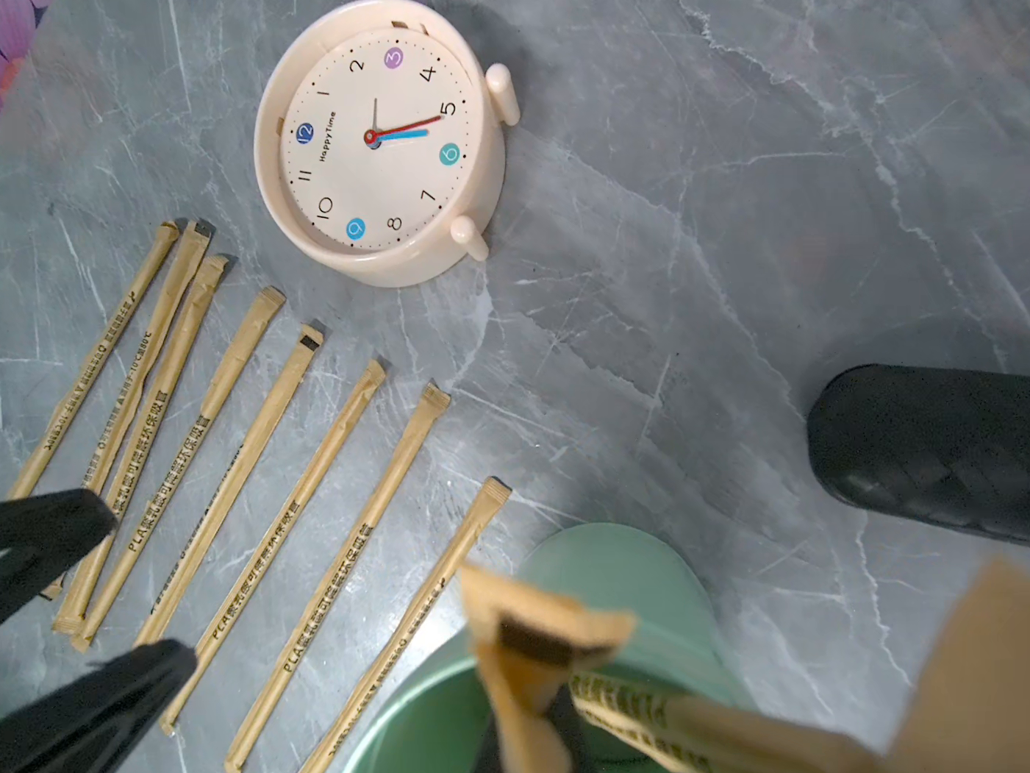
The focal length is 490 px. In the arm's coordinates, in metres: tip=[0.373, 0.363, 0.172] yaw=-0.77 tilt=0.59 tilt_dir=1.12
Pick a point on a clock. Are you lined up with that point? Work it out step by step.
Clock: pixel (381, 115)
Where the gripper would land: (522, 711)
Offset right in the image ~ -0.098 m
Offset up in the image ~ 0.210 m
Image right, in the arm's axes = (cos(yaw), sin(yaw)) = (cos(-0.77), sin(-0.77)) = (0.718, -0.696)
Image up, in the arm's axes = (-sin(yaw), cos(yaw)) = (0.696, 0.718)
Move = offset right * image right + offset up * image up = -0.098 * (0.718, -0.696) + 0.210 * (0.696, 0.718) = (0.076, 0.219) m
Target = tip + move = (0.373, 0.363) + (0.076, 0.219) = (0.449, 0.582) m
Distance to move = sqrt(0.076**2 + 0.219**2) = 0.232 m
Lined up (within 0.02 m)? 0.232 >= 0.02, so no
